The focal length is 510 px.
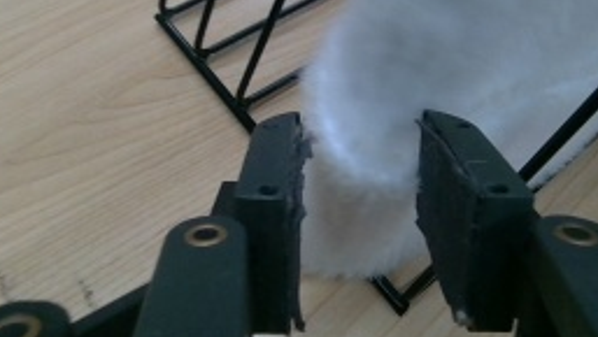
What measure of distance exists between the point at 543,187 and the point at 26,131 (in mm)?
200

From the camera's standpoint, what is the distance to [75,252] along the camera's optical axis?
0.176 meters

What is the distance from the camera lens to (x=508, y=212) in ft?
0.222

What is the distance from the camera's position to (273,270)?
2.84 inches

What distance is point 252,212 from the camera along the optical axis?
7.1 centimetres

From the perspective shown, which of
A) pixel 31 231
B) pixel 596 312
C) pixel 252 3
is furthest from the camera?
pixel 252 3

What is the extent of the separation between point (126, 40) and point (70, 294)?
0.109 m

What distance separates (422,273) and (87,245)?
0.376 feet

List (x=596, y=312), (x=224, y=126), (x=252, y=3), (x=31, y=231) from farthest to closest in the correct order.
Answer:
1. (x=252, y=3)
2. (x=224, y=126)
3. (x=31, y=231)
4. (x=596, y=312)

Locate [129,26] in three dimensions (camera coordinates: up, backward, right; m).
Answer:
(0.064, -0.223, -0.076)

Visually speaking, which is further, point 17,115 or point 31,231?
point 17,115

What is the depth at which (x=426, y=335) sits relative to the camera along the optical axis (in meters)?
0.165

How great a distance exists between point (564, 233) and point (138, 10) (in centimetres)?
21.2

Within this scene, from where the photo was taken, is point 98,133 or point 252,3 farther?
point 252,3

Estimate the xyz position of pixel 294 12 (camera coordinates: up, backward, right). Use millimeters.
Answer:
(72, -229, -2)

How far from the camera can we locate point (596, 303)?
53 millimetres

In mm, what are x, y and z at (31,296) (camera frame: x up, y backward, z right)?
(-41, -168, -86)

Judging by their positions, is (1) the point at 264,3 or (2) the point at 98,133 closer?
(2) the point at 98,133

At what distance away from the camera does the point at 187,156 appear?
0.193 meters

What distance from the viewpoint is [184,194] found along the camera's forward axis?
18.6 cm

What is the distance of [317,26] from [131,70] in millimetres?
84

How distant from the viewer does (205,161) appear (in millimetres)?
192

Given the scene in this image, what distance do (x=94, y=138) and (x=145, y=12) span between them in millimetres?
68
